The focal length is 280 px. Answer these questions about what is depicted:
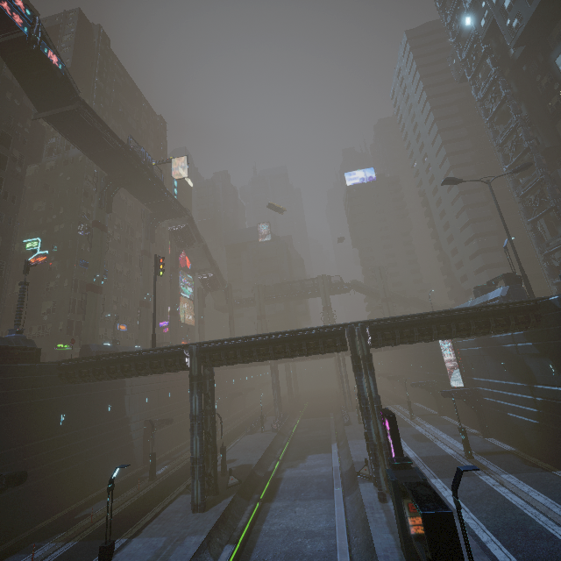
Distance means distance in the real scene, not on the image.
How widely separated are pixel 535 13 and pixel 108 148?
166 ft

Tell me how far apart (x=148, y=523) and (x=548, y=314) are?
3164 centimetres

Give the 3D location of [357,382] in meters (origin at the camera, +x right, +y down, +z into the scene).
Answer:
(6.22, 8.29, 22.77)

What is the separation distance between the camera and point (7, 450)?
66.5ft

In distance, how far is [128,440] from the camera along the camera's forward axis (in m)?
32.0

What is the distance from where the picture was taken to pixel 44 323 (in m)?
38.0

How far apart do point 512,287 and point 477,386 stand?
12.4 m

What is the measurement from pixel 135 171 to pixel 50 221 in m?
18.8

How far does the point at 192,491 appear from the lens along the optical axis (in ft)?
68.8

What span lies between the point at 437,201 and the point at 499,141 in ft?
86.7

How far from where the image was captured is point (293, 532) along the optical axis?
61.4ft

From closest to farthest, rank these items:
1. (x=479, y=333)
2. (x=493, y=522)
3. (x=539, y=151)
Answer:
(x=493, y=522) → (x=479, y=333) → (x=539, y=151)

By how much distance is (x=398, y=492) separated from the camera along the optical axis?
14.1 meters

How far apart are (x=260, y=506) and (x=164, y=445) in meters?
22.2

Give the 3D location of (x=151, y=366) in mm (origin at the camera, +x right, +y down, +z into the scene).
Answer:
(-11012, 7354, 23891)

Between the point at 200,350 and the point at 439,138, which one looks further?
the point at 439,138

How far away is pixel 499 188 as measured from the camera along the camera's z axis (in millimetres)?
54219

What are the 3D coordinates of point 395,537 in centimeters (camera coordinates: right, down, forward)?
(626, 1397, 1523)

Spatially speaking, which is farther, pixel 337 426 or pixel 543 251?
pixel 337 426

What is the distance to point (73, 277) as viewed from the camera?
39.7 metres

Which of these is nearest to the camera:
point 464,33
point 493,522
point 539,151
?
point 493,522

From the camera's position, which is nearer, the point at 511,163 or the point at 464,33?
the point at 511,163

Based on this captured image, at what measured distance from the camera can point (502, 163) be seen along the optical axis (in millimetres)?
37562
